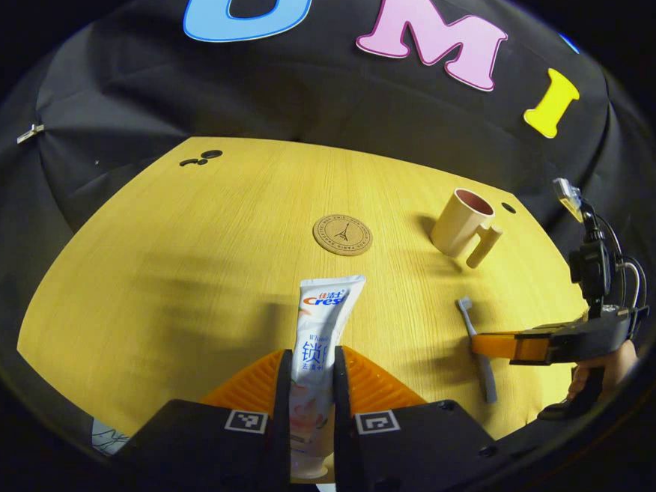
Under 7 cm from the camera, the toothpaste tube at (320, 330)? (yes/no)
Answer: No
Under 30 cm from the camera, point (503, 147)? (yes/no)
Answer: No
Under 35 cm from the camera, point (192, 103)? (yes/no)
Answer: No
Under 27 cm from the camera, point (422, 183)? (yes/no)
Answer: No
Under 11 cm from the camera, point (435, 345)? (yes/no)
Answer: No
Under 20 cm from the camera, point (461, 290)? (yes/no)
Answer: No
